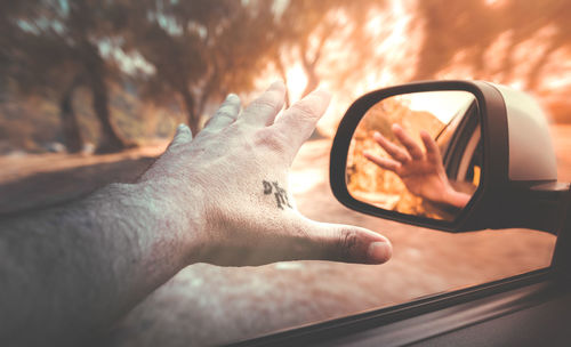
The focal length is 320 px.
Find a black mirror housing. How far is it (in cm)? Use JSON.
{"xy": [501, 163], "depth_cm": 26.9}
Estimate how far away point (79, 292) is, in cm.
19.0
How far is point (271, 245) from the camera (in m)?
0.291
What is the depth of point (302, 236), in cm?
29.5
